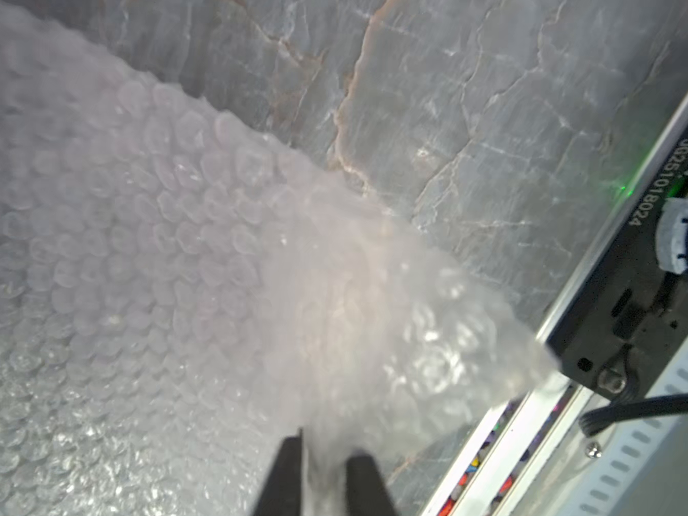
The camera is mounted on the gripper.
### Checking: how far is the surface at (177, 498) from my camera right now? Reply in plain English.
It's 0.144 meters away.

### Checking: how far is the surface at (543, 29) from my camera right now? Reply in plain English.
It's 0.153 meters away.

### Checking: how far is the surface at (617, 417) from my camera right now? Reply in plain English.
It's 0.210 meters away.

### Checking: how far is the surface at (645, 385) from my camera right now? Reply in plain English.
It's 0.215 meters away.

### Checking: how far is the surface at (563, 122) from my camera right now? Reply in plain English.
It's 0.166 meters away.

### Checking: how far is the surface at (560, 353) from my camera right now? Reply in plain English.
It's 0.193 meters away.

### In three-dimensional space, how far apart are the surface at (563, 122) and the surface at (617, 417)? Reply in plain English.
The distance is about 0.159 meters.

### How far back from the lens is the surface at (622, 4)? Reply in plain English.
The camera is 0.161 meters from the surface at (622, 4).

